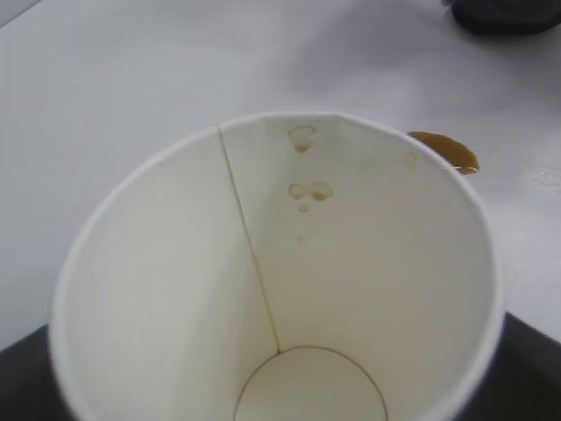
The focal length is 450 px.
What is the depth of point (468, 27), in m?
0.270
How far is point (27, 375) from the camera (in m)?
0.074
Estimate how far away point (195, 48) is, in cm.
28.0
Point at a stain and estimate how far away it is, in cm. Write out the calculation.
Position in the image: (450, 149)
Edges: (425, 131), (478, 171)
Size in pixels = √((478 - 425)² + (171 - 131)²) = 66 px
Actual size ≈ 3.3 cm
Distance from the camera = focal length · actual size / size in pixels = 450 · 3.3 / 66 = 22.5 cm
